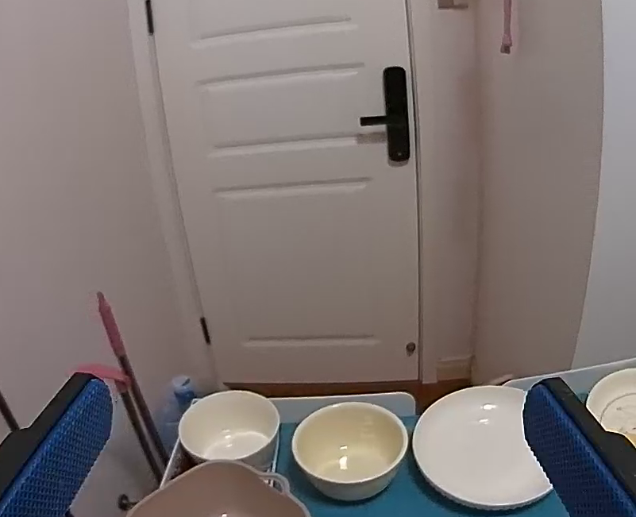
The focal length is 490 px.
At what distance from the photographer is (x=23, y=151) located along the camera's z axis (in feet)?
3.101

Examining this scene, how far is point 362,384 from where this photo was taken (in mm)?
1900

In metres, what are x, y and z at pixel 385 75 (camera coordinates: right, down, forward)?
(0.210, -0.570, 1.433)

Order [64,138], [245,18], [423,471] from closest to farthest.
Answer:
[423,471] → [64,138] → [245,18]

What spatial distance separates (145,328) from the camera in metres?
1.537

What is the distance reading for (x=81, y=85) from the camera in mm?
1173

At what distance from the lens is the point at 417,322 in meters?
1.768

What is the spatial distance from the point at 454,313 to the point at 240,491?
4.473 ft

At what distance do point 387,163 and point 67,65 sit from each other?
1013 millimetres

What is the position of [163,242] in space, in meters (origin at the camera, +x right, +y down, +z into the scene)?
(-0.564, -0.057, 1.718)

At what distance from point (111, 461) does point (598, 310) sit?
4.209ft

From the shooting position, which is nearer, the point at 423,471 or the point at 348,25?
the point at 423,471

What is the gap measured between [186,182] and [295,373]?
0.854 m

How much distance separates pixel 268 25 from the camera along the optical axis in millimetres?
1412

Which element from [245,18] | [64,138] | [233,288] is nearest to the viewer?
[64,138]

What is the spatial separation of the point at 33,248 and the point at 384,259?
112.3 centimetres

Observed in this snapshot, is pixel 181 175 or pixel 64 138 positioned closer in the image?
pixel 64 138

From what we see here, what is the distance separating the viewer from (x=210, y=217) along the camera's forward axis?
167.7cm

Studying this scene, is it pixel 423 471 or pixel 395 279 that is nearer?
pixel 423 471

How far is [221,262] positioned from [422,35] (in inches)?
40.89

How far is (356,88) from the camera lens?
1463mm

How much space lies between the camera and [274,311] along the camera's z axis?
180.1cm

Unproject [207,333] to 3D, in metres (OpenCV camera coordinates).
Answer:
(-0.433, 0.297, 1.870)
